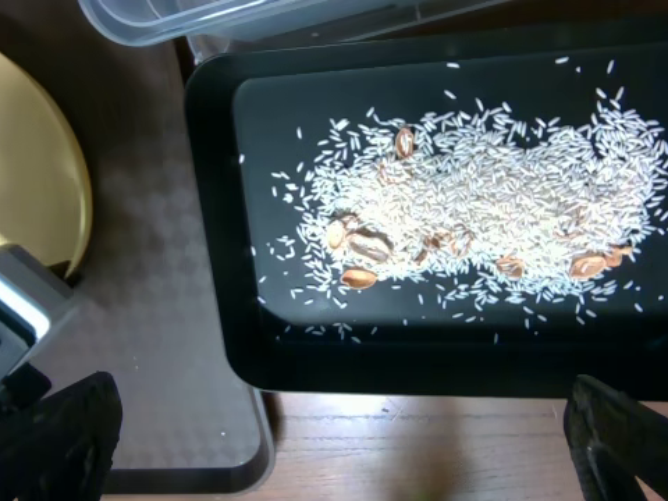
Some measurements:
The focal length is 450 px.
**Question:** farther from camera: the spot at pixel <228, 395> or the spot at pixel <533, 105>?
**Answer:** the spot at pixel <228, 395>

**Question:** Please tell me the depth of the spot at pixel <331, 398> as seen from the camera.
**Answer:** approx. 31.4 cm

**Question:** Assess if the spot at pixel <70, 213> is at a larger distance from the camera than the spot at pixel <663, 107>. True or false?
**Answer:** true

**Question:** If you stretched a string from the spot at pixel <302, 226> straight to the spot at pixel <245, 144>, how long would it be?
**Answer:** approx. 5.8 cm

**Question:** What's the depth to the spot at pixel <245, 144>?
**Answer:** approx. 26.2 cm

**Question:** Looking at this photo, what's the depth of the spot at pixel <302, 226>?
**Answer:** approx. 27.2 cm

